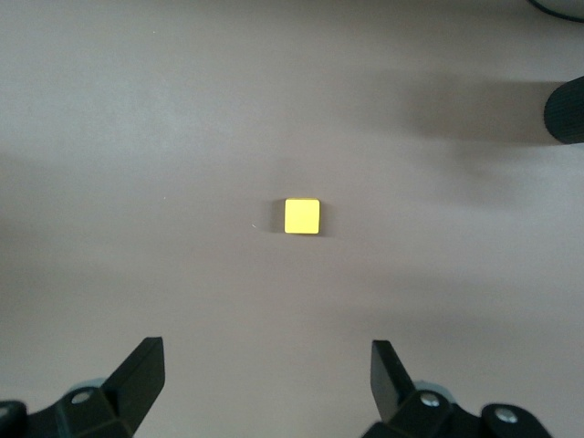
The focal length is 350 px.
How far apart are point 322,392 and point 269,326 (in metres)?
0.148

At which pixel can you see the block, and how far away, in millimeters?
(302,216), 518 millimeters

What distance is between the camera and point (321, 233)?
0.570 meters

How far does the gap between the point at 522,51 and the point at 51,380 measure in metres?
0.938

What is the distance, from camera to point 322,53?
53.9 cm

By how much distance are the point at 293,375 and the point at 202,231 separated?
28.7 cm

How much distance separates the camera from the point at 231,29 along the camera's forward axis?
537 millimetres

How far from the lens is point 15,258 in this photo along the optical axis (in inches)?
22.84

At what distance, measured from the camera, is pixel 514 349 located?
0.586 metres

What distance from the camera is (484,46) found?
1.753ft

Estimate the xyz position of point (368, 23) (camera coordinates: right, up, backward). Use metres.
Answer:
(0.112, 0.300, -0.533)

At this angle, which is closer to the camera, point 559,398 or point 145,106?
point 145,106

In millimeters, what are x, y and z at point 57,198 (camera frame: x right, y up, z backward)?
(-384, 36, -569)

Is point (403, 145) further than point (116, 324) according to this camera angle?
No

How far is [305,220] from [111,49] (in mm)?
400

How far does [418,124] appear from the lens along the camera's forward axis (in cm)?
54.9

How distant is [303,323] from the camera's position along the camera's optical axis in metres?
0.586
